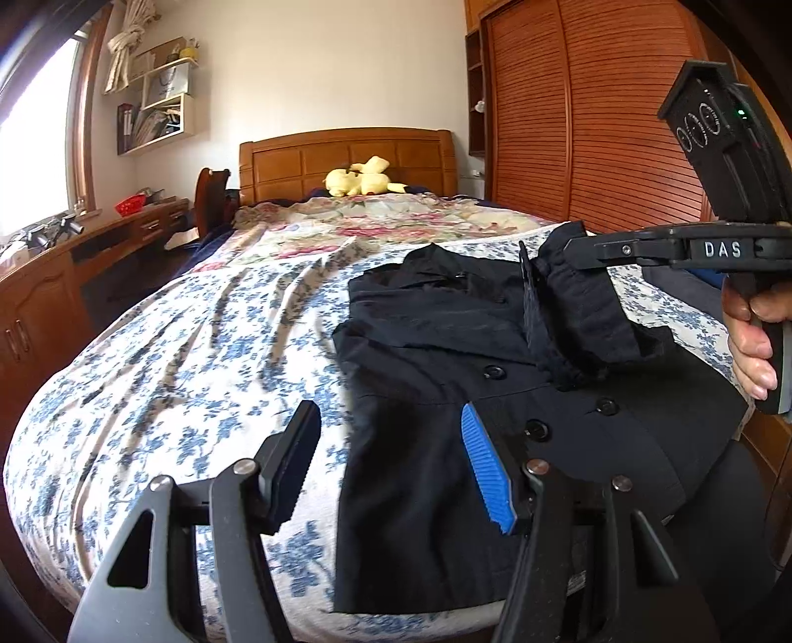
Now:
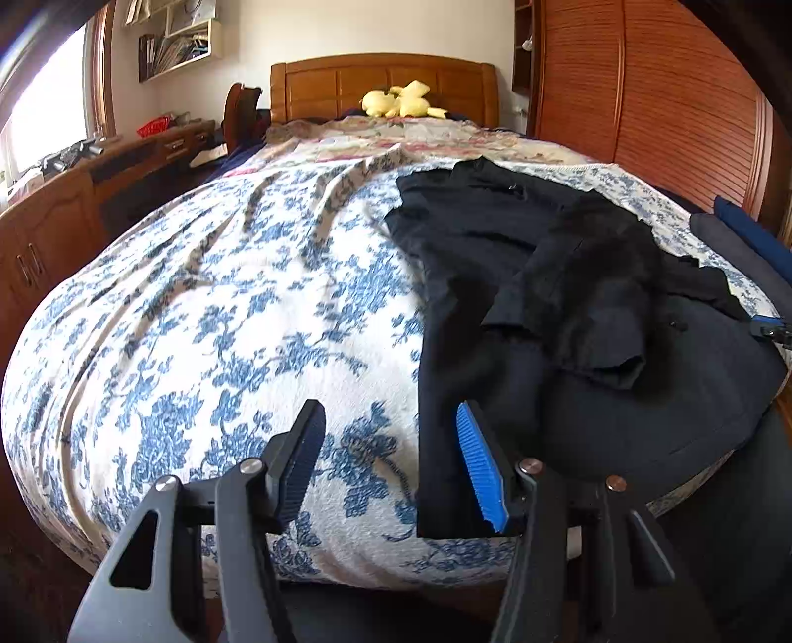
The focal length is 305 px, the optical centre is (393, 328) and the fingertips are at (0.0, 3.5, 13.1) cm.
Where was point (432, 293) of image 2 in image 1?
[356, 427]
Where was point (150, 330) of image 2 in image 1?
[140, 446]
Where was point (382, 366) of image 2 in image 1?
[317, 491]
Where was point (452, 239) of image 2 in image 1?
[388, 357]
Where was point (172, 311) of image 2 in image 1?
[156, 429]
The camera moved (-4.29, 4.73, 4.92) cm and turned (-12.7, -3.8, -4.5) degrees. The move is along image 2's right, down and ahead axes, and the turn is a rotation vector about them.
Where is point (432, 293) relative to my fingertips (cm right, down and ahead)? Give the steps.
In image 1: (356, 427)
Lens distortion: too large to triangulate
Estimated depth ≈ 19.8 cm
Right of the camera = (x − centre x) × depth ÷ focal length = (432 − 393) × 19.8 ÷ 305 = 2.5 cm
Down from the camera = (y − centre y) × depth ÷ focal length = (293 − 328) × 19.8 ÷ 305 = -2.3 cm
From the fingertips = (right, down, depth) − fingertips = (2.5, -2.3, 19.8) − (0.0, 3.5, 13.1) = (2.5, -5.8, 6.7) cm
Would the fingertips close on that exact spot? no
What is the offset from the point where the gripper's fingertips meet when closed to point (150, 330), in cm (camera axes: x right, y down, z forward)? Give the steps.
In image 1: (140, 446)
Lens distortion: too large to triangulate
Estimated depth ≈ 19.5 cm
Right of the camera ≈ -20.4 cm
Down from the camera ≈ 0.2 cm
From the fingertips = (right, down, depth) − fingertips = (-20.4, 0.2, 19.5) − (0.0, 3.5, 13.1) = (-20.4, -3.3, 6.4) cm
Would the fingertips close on that exact spot? no
